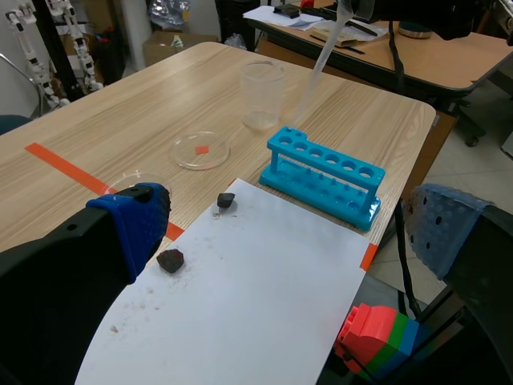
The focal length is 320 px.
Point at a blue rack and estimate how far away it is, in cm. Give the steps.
Pixel: (355, 204)
Edges: (272, 153), (380, 202)
Apparent size = √((380 − 272)² + (202 − 153)²) = 119 px
Physical size ≈ 16.2 cm
Distance from the camera = focal length × physical size ÷ apparent size = 320 × 16.2 ÷ 119 = 43.6 cm
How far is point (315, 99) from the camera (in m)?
0.641
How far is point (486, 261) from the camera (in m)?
0.080
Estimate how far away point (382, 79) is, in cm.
80.2
